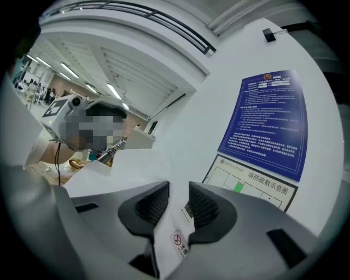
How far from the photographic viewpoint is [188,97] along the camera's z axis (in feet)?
3.444

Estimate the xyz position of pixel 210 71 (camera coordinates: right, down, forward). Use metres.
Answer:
(0.428, -0.864, 0.829)

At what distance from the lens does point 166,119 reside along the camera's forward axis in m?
1.615

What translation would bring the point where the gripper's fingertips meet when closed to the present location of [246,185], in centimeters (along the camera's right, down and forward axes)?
(21.5, 8.3, 8.0)

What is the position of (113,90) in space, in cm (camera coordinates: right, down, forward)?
(-205.3, -159.2, 205.9)

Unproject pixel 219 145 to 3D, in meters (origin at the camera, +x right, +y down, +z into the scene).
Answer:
(0.187, 0.024, 0.340)

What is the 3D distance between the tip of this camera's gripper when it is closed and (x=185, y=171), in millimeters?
373

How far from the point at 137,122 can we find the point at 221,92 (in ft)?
20.256

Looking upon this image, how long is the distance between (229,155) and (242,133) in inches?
3.99

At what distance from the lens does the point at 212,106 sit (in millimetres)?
516

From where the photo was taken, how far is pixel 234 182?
0.222 meters

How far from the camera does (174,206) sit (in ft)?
1.246

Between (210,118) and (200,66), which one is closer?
(210,118)

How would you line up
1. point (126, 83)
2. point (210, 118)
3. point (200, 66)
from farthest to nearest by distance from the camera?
point (126, 83) → point (200, 66) → point (210, 118)

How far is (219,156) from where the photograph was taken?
31.9 centimetres

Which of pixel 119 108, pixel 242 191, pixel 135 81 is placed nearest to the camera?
pixel 119 108

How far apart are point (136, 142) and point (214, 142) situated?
45.78 inches

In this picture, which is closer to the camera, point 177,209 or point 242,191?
point 242,191

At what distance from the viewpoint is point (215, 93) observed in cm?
54.8

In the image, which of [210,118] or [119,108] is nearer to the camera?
[119,108]

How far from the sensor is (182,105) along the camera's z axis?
1158mm

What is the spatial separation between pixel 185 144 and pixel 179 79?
0.817 m

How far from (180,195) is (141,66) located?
1.993 metres

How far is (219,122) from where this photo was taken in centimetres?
40.6

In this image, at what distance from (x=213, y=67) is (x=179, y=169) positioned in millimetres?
1271

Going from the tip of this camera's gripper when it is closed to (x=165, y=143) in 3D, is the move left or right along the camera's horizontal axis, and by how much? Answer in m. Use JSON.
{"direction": "left", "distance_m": 0.128}

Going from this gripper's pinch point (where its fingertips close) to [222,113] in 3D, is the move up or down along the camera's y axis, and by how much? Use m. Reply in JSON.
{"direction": "up", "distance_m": 0.194}
